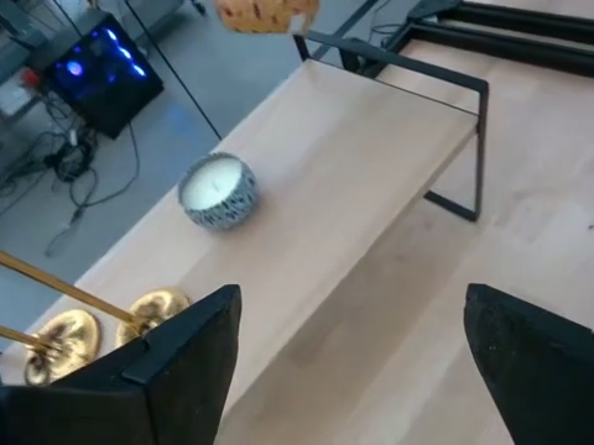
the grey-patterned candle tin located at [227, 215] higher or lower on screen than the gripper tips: higher
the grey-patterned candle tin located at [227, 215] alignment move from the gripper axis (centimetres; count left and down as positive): (8, 4)
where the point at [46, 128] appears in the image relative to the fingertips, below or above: above
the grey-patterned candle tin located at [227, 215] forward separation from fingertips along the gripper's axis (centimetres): 19
